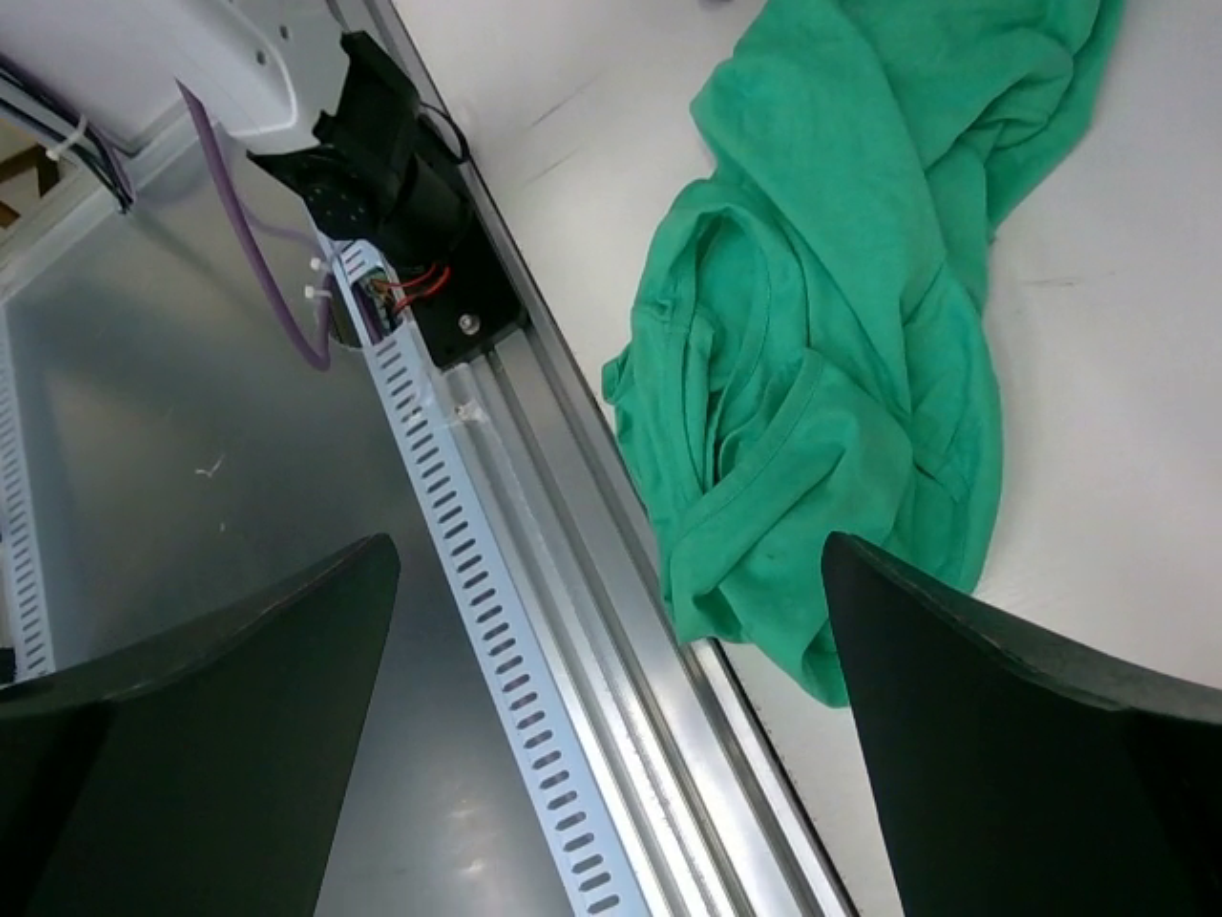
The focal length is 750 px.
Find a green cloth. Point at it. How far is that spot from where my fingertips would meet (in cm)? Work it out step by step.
Where the fingertips would meet: pixel (606, 556), depth ≈ 14.9 cm
Green cloth: pixel (799, 390), depth ≈ 34.6 cm
Ahead = object depth − fingertip depth = 34.6 − 14.9 = 19.7 cm
Right of the fingertips ≈ 8.8 cm
Down from the fingertips ≈ -5.4 cm
Total distance = √(ahead² + right² + down²) = √(19.7² + 8.8² + (-5.4)²) = 22.2 cm
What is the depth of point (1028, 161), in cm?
37.5
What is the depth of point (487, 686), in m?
0.428
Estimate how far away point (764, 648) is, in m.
0.336
